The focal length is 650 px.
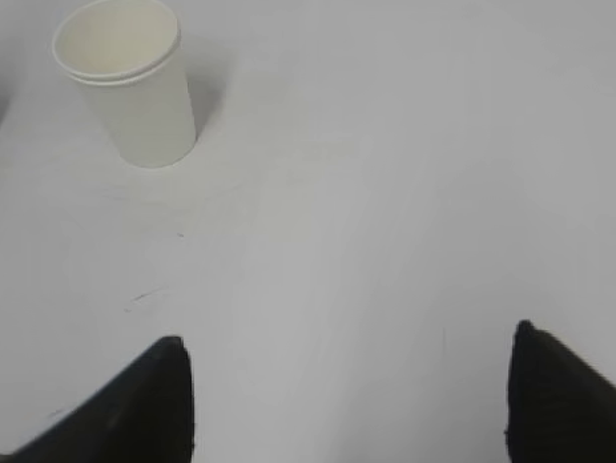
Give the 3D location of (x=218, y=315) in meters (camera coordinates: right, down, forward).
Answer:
(-0.051, 0.049, 0.383)

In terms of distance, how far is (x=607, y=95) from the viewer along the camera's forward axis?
1.518 ft

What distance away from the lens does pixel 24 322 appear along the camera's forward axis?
0.392 m

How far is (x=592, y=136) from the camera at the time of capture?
0.441 metres

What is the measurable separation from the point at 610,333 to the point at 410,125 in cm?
19.4

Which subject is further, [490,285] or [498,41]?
[498,41]

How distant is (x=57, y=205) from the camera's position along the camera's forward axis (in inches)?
17.38

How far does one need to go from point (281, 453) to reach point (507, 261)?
17.3 centimetres

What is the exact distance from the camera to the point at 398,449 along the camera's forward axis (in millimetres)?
329

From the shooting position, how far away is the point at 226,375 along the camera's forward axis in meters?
0.361

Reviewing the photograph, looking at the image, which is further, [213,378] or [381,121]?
[381,121]

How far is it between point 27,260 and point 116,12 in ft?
0.532

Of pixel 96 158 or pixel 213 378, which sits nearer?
pixel 213 378

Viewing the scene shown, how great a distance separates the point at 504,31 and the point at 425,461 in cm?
34.6

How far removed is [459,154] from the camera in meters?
0.441

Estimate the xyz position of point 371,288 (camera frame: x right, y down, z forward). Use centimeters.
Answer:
(3.8, 3.4, 38.5)

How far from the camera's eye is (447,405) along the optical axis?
1.115ft
